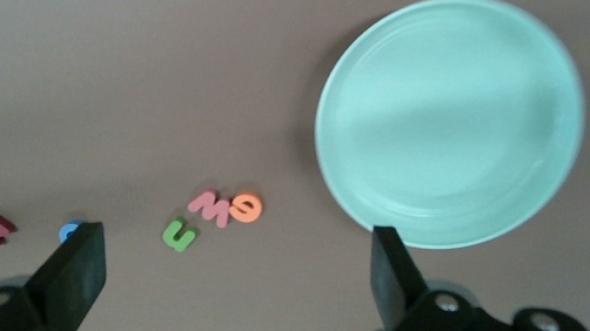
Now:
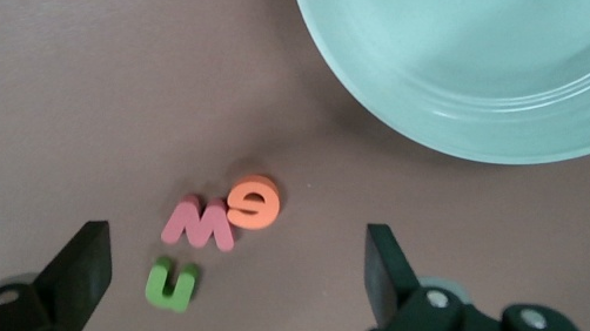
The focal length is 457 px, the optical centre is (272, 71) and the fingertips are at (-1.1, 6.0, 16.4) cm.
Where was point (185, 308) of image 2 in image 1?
[182, 249]
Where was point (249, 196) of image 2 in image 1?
[245, 202]
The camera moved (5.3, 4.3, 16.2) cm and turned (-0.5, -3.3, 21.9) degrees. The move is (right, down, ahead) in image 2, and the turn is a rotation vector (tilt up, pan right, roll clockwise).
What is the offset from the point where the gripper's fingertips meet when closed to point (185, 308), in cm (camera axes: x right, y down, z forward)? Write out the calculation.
Match in image 1: (182, 249)
Lens distortion: small
With the camera's turn undone = (182, 249) rotated by (0.5, 3.3, -21.9) degrees = (280, 259)
Parallax in x = 280 - 185 = 95 px
Pixels from centre = 280 - 272 = 8 px
Depth = (focal length * move right - pixels from centre * move ahead) / parallax = (457 * 5.3 - 8 * 16.2) / 95 = (2422.1 - 129.6) / 95 = 2292.5 / 95 = 24.1 cm
Right of the camera: about -4.6 cm
Down from the camera: about 12.7 cm
From the fingertips = (right, down, depth) - fingertips = (-4.6, 12.7, 24.1) - (-1.1, 6.0, 16.4) = (-3.5, 6.7, 7.7) cm
If I closed now, would that point be between the fingertips? no
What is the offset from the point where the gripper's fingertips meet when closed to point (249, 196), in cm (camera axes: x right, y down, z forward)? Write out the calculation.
Match in image 1: (245, 202)
Lens distortion: small
With the camera's turn undone = (245, 202) rotated by (0.5, 3.3, -21.9) degrees = (321, 194)
Parallax in x = 321 - 249 = 72 px
Pixels from centre = 321 - 272 = 49 px
Depth = (focal length * move right - pixels from centre * move ahead) / parallax = (457 * 5.3 - 49 * 16.2) / 72 = (2422.1 - 793.8) / 72 = 1628.3 / 72 = 22.6 cm
Right of the camera = (x - centre x) * depth / focal length = (249 - 272) * 22.6 / 457 = -1.1 cm
Down from the camera = (y - centre y) * depth / focal length = (196 - 71) * 22.6 / 457 = 6.2 cm
From the fingertips = (right, down, depth) - fingertips = (-1.1, 6.2, 22.6) - (-1.1, 6.0, 16.4) = (0.0, 0.2, 6.2) cm
If I closed now, would that point be between the fingertips? no
